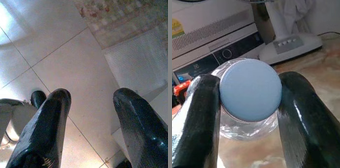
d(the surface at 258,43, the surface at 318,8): 35 centimeters.
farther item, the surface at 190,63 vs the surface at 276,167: The surface at 190,63.
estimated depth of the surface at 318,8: 92 centimeters.
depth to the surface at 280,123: 10 centimeters.
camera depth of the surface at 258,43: 110 centimeters.
